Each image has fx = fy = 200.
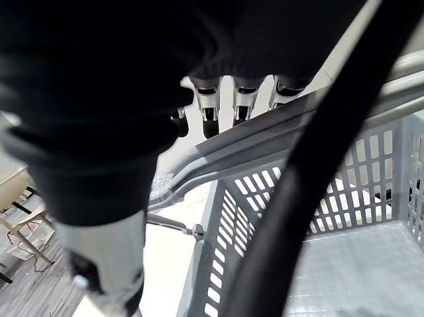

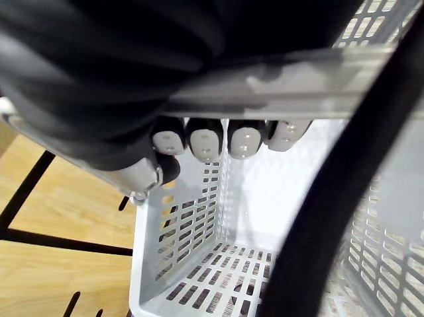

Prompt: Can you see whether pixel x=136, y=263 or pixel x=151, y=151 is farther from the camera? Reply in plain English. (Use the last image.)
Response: I think pixel x=136, y=263.

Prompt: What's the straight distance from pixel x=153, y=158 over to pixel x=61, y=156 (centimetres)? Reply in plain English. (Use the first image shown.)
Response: Approximately 2.4 cm.

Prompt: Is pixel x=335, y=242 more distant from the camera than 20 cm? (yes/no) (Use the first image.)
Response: yes

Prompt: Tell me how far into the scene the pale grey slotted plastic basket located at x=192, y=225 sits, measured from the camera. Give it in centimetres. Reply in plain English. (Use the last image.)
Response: About 28.9 cm from the camera.

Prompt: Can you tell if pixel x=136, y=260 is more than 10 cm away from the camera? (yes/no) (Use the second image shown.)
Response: yes

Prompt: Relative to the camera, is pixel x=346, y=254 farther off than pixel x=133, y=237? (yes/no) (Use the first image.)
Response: yes

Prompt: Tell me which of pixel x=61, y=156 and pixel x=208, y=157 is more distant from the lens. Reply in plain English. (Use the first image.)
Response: Looks like pixel x=208, y=157.

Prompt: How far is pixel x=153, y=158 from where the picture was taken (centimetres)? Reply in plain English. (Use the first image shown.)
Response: I'd say 6.4 cm.

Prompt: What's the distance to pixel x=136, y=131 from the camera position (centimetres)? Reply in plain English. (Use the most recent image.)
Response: Approximately 6.8 cm.

